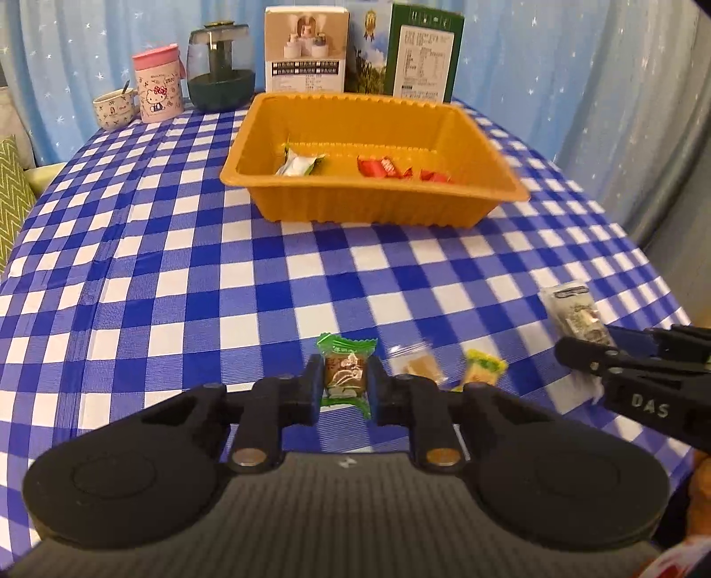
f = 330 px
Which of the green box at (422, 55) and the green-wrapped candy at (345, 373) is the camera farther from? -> green box
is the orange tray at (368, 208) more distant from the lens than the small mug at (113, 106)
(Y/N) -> N
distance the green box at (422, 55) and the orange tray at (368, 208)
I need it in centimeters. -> 31.5
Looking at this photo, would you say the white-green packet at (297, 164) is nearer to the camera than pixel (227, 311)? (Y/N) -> N
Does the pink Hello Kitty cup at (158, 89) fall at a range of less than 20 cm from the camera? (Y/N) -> N
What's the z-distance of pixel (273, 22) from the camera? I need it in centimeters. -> 39.1
